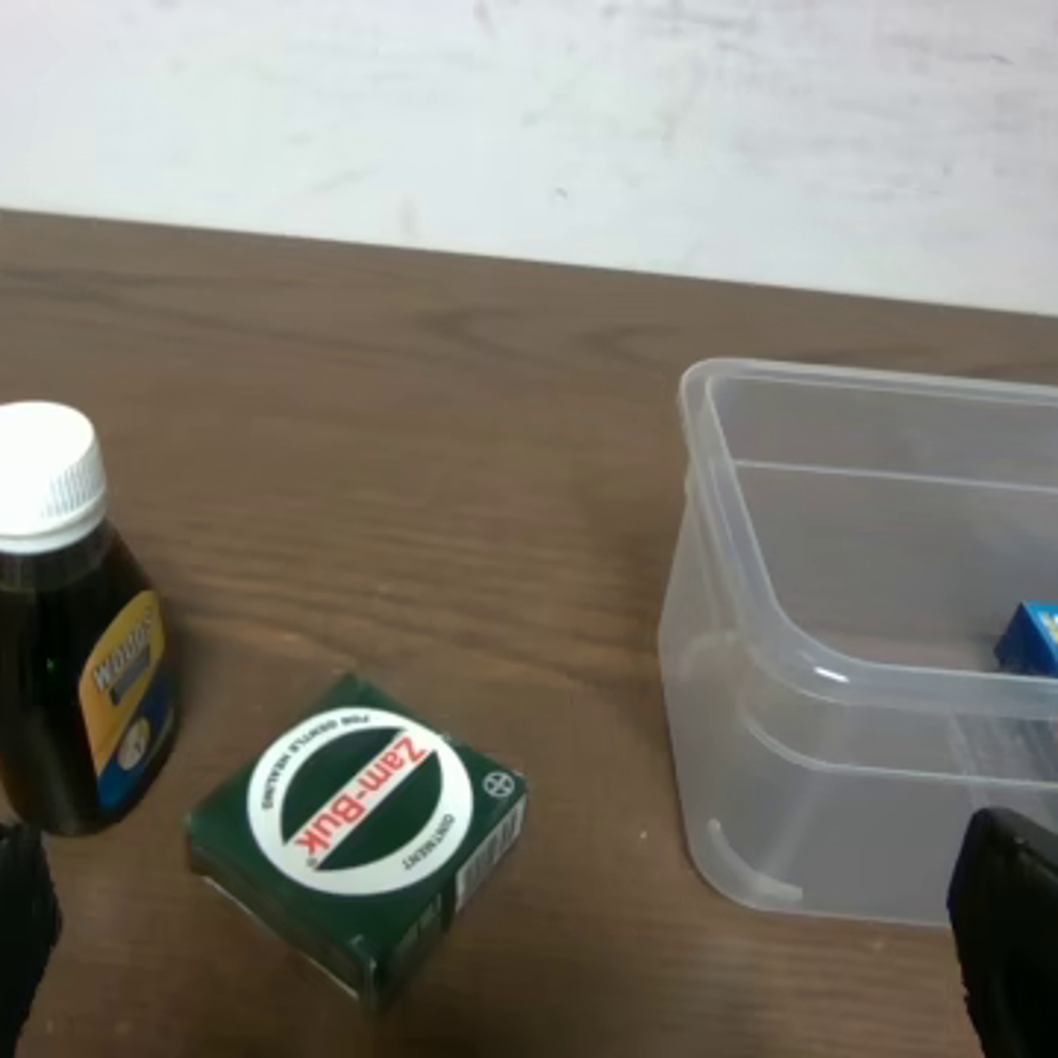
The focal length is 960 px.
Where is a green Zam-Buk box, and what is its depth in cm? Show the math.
Location: (351, 836)
Edges: (271, 930), (433, 729)
Size in the image = √((433 - 271)² + (930 - 729)²) = 258 px
Real size ≈ 6.4 cm
Distance = focal length × real size / size in the image = 960 × 6.4 / 258 = 23.8 cm
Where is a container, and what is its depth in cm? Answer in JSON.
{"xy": [915, 501], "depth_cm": 31.0}
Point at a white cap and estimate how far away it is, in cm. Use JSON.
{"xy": [19, 454], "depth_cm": 20.0}
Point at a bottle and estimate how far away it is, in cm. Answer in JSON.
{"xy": [72, 674], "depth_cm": 22.0}
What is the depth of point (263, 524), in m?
0.363
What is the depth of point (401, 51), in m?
0.515
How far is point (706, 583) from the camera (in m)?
0.238
